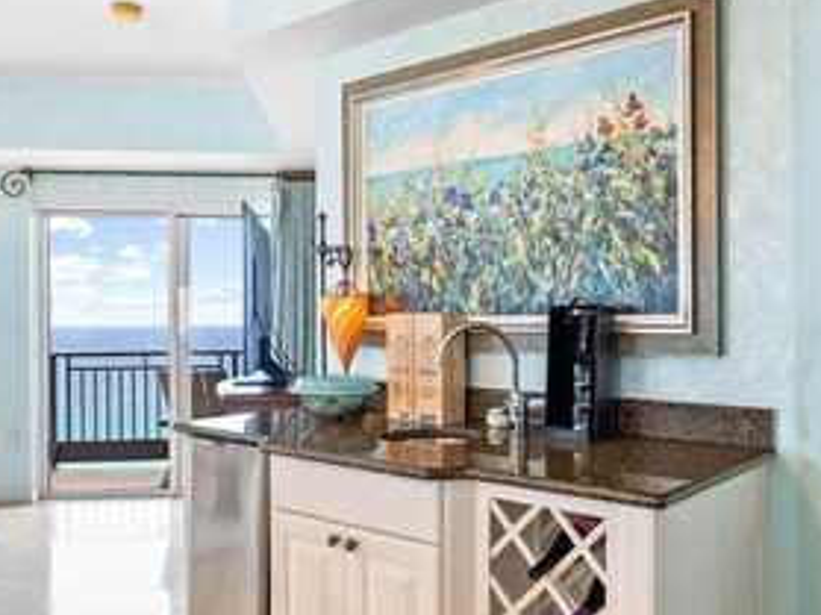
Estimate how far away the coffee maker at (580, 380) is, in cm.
227.0
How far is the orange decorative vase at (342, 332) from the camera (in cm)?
299.8
